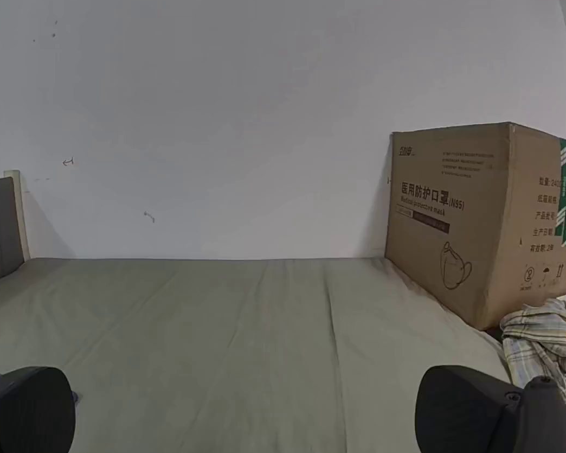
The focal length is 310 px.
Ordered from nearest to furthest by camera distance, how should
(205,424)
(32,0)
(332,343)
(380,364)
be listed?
(205,424), (380,364), (332,343), (32,0)

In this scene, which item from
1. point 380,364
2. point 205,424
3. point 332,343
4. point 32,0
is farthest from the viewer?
point 32,0

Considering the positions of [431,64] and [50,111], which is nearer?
[50,111]

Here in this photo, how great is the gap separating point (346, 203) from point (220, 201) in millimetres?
471

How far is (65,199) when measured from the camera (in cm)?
99.0

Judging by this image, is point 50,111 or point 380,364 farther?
point 50,111

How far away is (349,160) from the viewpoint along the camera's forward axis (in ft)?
3.697

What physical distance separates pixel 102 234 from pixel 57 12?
96.3 cm

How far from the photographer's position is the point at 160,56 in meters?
0.940

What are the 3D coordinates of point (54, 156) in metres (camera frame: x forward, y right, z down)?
(0.946, -0.873, -0.276)

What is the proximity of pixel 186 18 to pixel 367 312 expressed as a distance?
1.137 metres

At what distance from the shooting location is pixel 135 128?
3.226 ft

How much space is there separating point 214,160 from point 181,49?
0.433 meters

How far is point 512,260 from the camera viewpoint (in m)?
0.614

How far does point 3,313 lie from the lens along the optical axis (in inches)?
22.10

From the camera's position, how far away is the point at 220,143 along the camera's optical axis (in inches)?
41.10

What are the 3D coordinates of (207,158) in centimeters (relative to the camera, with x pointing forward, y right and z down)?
(104.8, -26.4, -24.3)

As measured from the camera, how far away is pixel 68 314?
24.55 inches

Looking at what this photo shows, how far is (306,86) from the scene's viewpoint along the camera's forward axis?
41.12 inches

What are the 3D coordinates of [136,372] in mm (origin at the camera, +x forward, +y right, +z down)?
(470, -256, 266)

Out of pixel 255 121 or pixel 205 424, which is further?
pixel 255 121

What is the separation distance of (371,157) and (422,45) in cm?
53.3

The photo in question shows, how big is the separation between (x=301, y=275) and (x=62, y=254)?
37.61 inches
